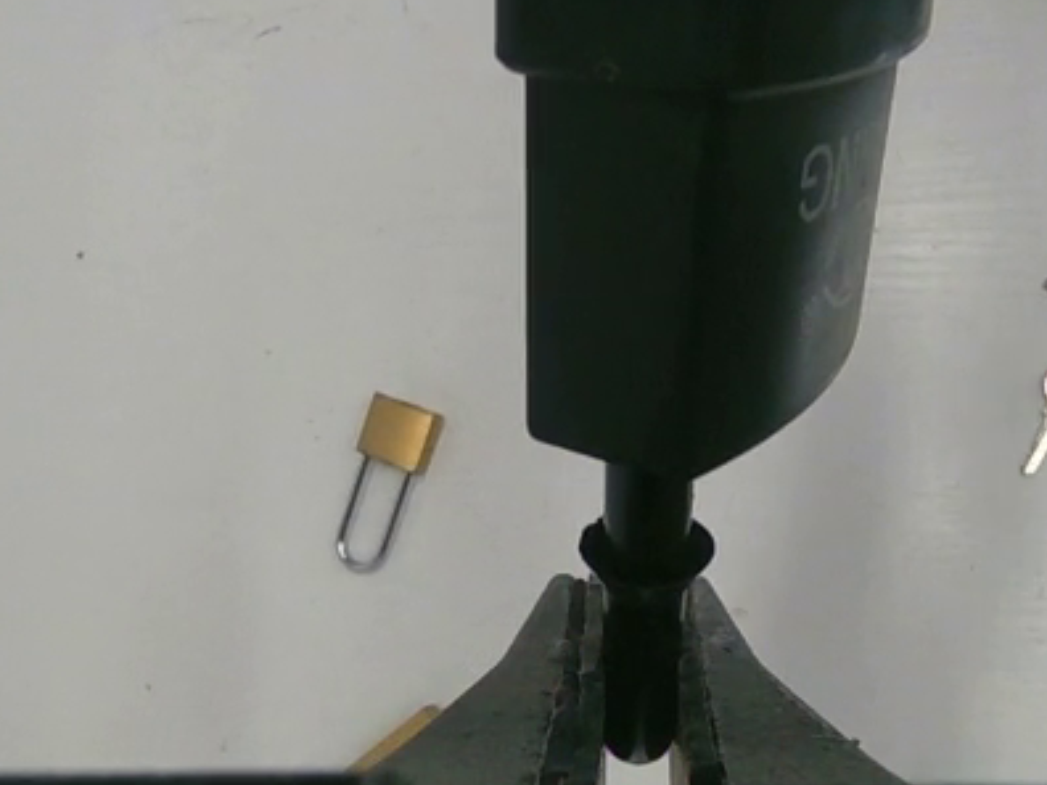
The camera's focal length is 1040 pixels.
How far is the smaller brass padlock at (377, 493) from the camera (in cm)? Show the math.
Actual size ≈ 7.5 cm
Edge pixels: (349, 569), (410, 405)
Size in the image = √((410 − 349)² + (569 − 405)²) = 175 px
Depth = focal length × actual size ÷ size in the image = 1040 × 7.5 ÷ 175 = 44.6 cm
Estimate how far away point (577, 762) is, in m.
0.09
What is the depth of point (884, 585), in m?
0.38
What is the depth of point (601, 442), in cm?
8.7
